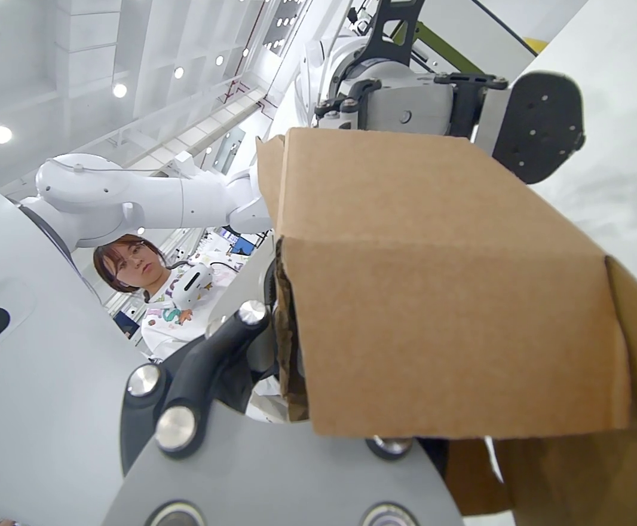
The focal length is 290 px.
The carton at [438, 299] and point [124, 191]: distance, in centimetres? Number only.
46.9
Point [190, 58] is how far from point [30, 119], in centimetres? Number only.
267.0
Does point [547, 227] lie beyond 3.3 centimetres of the camera?
Yes
Find the distance between the carton at [438, 299] and the camera. Give it in centimetres. Number only.
6.3
Now find how far point [500, 141] is from point [21, 117]. Give it in centimetres. Number only.
486.6
distance camera point [190, 58]
Give it in centimetres. Number only.
435.6
camera to point [124, 191] distance pls
Give it in centimetres. Number only.
39.2
